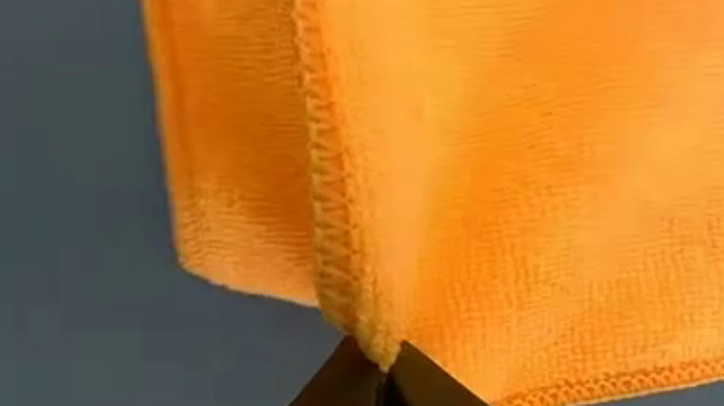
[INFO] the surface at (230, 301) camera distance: 5.6 inches
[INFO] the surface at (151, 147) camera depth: 5.4 inches
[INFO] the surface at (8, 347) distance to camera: 5.1 inches
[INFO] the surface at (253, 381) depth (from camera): 5.6 inches
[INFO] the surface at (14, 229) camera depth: 5.1 inches
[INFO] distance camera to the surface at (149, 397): 5.4 inches
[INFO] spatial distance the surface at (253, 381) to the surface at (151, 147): 2.3 inches
